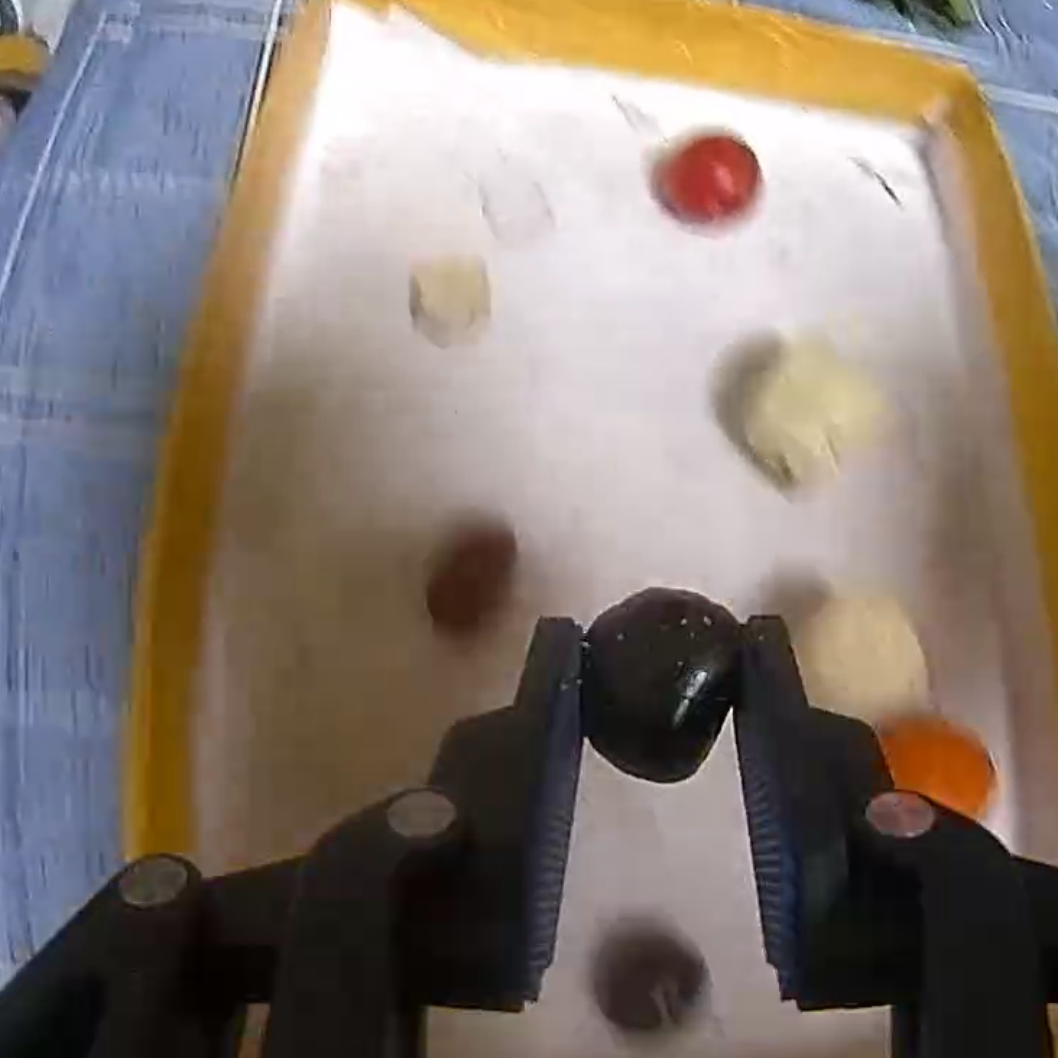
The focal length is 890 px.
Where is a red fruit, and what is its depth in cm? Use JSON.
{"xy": [708, 175], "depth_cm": 25.9}
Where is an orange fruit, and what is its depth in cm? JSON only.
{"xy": [935, 765], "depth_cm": 19.5}
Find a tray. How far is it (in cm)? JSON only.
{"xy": [622, 35], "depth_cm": 27.6}
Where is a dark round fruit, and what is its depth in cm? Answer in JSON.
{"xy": [661, 700], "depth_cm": 10.6}
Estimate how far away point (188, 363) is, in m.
0.177
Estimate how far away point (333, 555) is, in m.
0.208
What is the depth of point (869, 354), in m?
0.273
